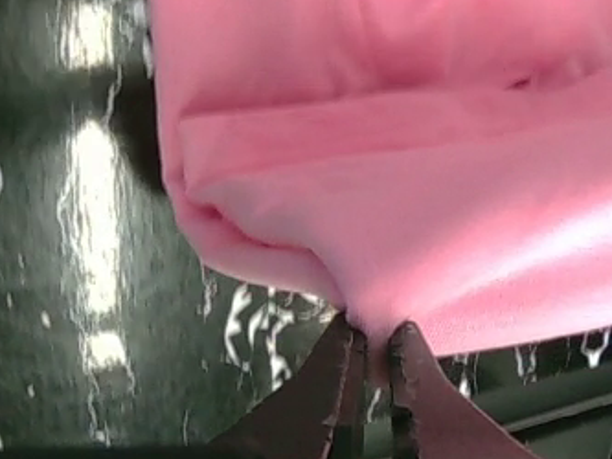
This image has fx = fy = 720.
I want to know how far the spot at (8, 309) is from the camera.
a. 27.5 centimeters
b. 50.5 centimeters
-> a
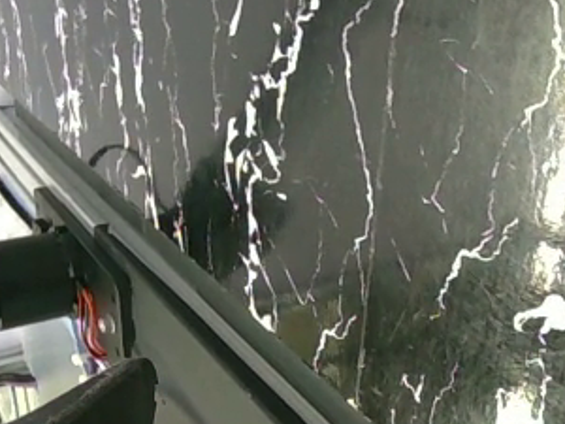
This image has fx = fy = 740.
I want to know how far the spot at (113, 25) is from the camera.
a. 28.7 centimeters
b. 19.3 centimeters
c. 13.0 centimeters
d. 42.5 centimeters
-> d
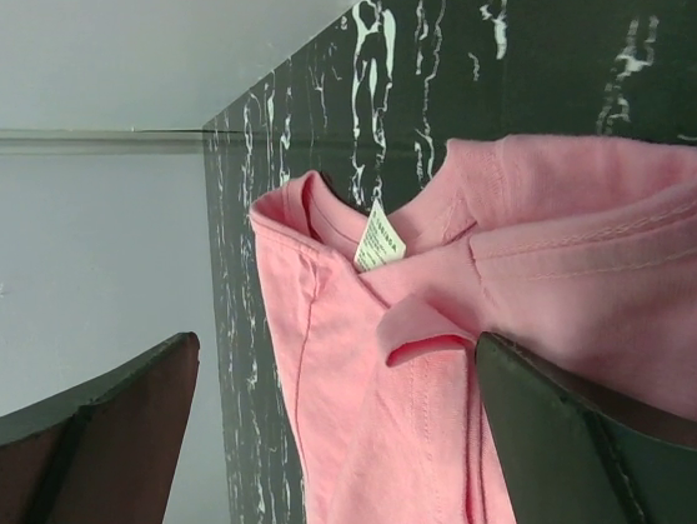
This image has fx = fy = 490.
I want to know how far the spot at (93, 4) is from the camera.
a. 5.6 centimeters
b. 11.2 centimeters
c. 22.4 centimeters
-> c
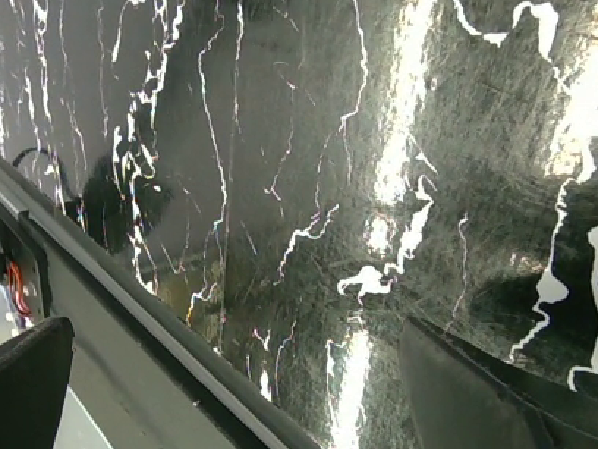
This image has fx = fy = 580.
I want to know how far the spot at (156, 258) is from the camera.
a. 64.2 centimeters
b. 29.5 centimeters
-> b
